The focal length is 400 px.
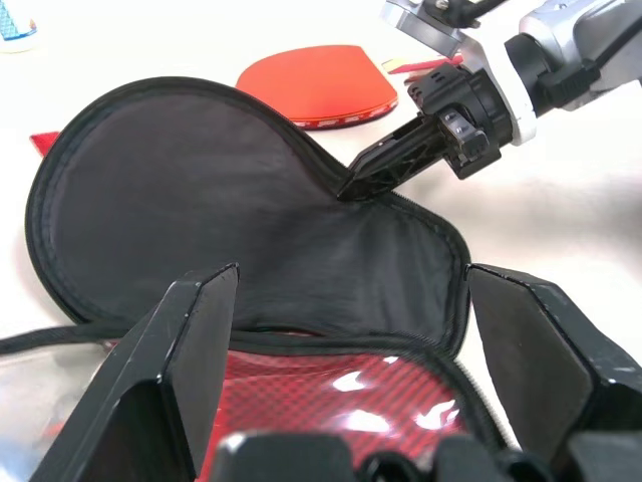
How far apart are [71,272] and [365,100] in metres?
0.271

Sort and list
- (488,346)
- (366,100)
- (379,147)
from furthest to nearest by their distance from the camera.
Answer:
(366,100)
(379,147)
(488,346)

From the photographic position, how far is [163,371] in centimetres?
6.0

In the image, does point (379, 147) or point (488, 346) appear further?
point (379, 147)

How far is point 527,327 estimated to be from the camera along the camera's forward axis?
7.6 cm

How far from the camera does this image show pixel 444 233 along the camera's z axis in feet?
0.848

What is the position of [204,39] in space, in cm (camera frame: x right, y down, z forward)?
(-14.6, -25.4, 48.9)

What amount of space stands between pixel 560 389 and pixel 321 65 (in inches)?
16.01

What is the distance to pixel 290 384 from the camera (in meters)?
0.188

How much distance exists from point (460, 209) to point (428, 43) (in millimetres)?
116

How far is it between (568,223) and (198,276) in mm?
267

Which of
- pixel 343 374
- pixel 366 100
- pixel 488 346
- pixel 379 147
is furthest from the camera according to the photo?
pixel 366 100

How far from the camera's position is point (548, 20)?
0.196m

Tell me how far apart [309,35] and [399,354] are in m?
0.431

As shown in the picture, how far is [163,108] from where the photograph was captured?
10.76 inches

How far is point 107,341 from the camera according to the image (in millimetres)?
190

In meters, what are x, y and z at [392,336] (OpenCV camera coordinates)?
(0.037, 0.048, 0.203)

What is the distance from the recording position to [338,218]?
0.870 feet

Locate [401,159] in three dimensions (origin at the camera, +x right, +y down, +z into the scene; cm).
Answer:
(5.0, -5.1, 24.3)

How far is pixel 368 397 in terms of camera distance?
18.4 centimetres

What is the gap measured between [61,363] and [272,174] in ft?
0.558

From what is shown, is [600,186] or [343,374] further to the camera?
[600,186]

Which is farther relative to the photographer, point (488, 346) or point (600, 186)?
point (600, 186)
